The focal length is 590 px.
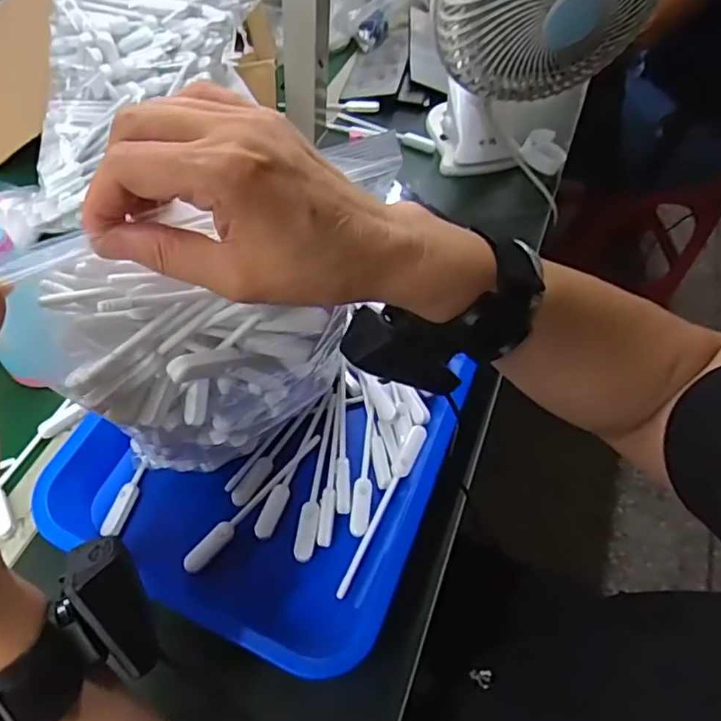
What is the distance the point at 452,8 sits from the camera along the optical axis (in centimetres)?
53.1

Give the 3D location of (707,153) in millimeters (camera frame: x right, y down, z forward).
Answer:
(661, -399, 1190)

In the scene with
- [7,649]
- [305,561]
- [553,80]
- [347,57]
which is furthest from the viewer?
[347,57]

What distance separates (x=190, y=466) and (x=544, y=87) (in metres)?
0.501

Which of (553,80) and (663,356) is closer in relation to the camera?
(663,356)

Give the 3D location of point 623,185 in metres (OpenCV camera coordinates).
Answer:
(0.536, -0.362, 1.261)

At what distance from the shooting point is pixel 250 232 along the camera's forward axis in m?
0.224

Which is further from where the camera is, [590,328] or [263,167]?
[590,328]

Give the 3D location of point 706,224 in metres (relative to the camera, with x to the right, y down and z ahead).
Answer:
(0.731, -0.291, 1.324)

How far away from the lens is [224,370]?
0.305 m

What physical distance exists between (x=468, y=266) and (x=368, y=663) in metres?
0.293

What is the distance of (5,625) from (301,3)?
1.991 ft

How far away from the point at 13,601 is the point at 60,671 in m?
0.040

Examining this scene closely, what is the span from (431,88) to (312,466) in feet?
1.850

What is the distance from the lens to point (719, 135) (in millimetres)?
1127

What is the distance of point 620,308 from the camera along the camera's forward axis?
31.1 cm

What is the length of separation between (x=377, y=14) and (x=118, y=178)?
0.779 metres

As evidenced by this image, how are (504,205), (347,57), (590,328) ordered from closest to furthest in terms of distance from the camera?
(590,328) → (504,205) → (347,57)

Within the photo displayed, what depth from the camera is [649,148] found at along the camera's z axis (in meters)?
1.181

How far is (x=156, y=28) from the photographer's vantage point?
538 mm

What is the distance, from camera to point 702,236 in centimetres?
135.4

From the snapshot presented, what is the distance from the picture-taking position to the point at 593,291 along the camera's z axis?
0.308 meters

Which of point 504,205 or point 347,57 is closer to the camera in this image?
point 504,205
